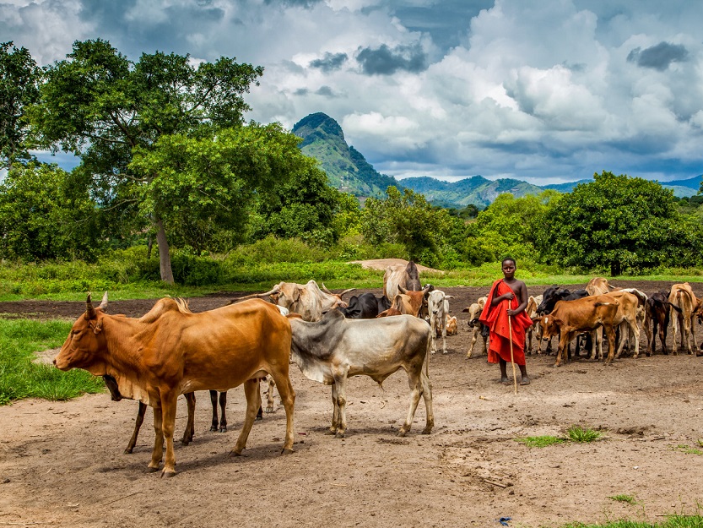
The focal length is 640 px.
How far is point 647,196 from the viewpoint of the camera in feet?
129

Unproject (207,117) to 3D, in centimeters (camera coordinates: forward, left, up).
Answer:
(3065, 684, 697)

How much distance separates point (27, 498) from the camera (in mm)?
6214

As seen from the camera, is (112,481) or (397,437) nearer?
(112,481)

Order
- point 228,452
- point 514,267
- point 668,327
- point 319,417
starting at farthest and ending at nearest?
point 668,327 → point 514,267 → point 319,417 → point 228,452

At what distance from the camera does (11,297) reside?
26.4 meters

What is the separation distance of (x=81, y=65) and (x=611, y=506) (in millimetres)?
28779

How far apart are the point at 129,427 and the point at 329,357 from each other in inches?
119

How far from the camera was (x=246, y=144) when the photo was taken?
27.2 metres

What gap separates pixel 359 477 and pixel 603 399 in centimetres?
522

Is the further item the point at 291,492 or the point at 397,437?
the point at 397,437

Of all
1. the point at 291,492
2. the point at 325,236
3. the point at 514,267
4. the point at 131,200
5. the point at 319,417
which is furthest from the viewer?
the point at 325,236

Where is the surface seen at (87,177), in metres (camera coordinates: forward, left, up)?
(29.79, 12.07, 3.94)

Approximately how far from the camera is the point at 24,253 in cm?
3465

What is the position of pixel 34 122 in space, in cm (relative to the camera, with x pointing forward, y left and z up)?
(2844, 1380, 618)

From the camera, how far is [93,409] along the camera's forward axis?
1011 cm

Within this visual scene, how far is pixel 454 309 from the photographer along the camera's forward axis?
74.2 ft

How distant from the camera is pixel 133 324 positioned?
7133 millimetres

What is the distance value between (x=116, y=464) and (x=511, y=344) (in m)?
6.49

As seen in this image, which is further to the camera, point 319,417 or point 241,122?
point 241,122

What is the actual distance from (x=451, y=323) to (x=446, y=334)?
14.8 inches

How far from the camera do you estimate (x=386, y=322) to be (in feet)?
27.9

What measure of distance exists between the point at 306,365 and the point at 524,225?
67161 mm
